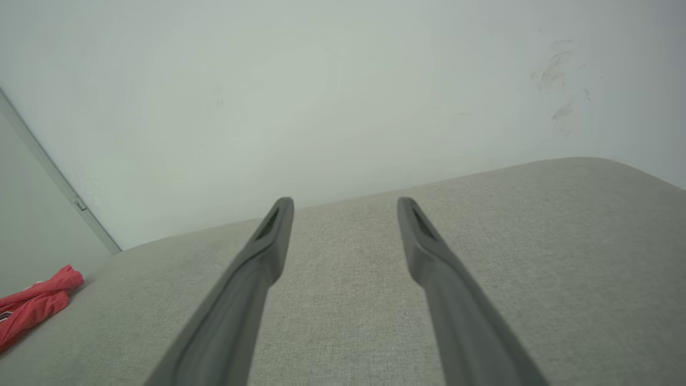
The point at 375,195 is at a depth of 50.4 centimetres.
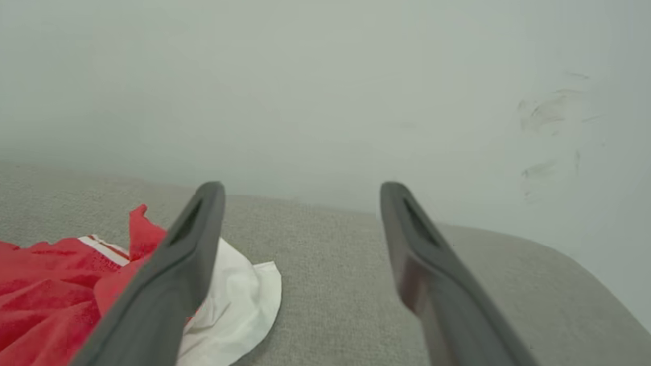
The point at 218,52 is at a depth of 53.0 centimetres.
